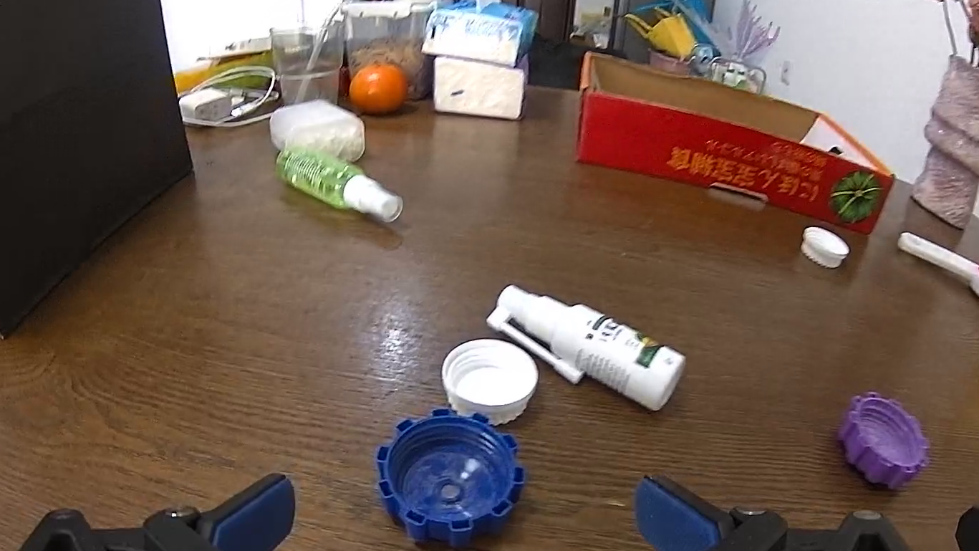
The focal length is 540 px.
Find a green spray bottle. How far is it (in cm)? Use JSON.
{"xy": [333, 182], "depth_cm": 35.8}
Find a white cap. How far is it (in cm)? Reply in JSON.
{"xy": [490, 380], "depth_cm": 23.4}
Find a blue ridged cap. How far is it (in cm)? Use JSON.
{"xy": [447, 477], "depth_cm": 20.5}
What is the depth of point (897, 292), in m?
0.35
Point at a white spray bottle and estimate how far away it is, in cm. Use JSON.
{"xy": [587, 345], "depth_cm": 24.1}
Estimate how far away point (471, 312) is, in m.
0.29
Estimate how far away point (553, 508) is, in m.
0.20
